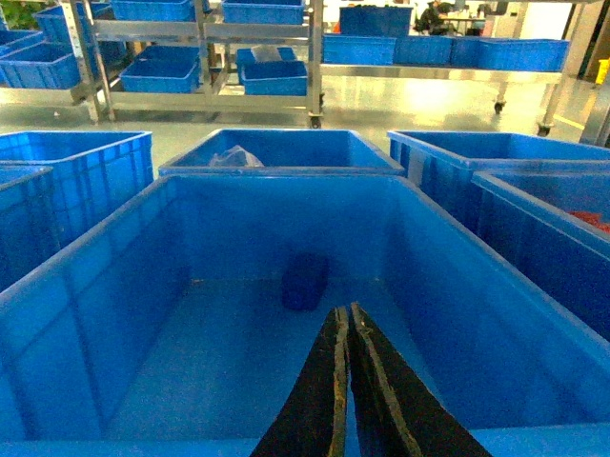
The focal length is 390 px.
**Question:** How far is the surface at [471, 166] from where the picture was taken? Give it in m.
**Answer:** 0.547 m

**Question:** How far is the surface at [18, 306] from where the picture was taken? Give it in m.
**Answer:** 0.217 m

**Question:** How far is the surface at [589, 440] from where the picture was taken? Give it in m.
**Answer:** 0.136 m

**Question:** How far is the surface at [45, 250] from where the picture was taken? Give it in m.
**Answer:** 0.524 m

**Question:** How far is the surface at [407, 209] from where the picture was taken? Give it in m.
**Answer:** 0.457 m

